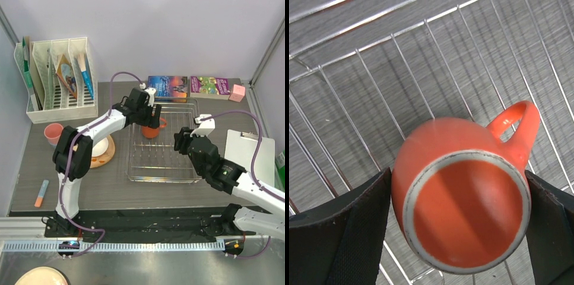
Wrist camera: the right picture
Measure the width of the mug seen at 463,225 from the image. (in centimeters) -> about 6.6cm
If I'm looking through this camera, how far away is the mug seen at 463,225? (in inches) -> about 3.9in
